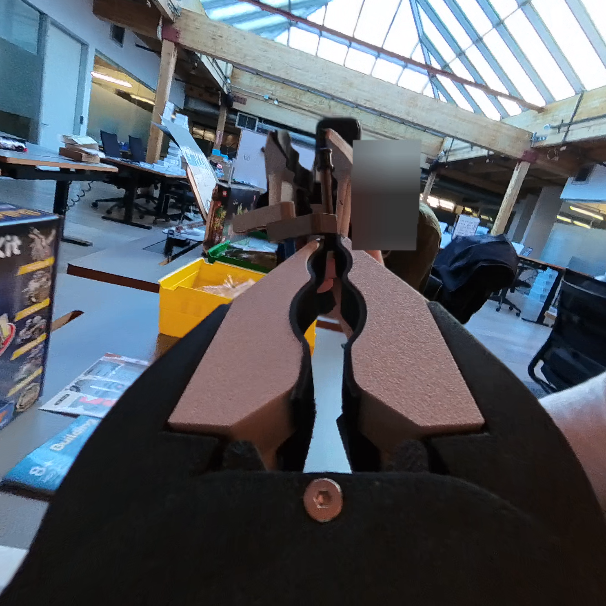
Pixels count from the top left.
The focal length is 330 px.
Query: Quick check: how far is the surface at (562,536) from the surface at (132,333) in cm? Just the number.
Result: 65.6
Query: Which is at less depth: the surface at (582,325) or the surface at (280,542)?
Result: surface at (280,542)
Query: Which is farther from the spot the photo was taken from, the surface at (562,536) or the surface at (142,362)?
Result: surface at (142,362)
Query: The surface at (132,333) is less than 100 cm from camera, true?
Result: yes
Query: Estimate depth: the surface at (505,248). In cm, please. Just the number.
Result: 114.6
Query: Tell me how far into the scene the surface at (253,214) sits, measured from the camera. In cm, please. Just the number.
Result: 15.3
